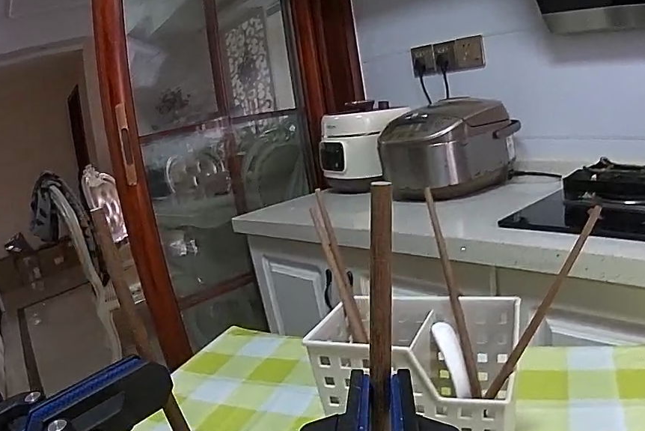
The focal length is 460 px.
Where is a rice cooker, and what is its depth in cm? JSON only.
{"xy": [352, 163], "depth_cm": 121.7}
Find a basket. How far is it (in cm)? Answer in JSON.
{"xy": [485, 424], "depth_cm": 30.3}
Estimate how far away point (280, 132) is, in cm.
151.0
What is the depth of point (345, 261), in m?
0.970
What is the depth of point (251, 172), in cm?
145.1
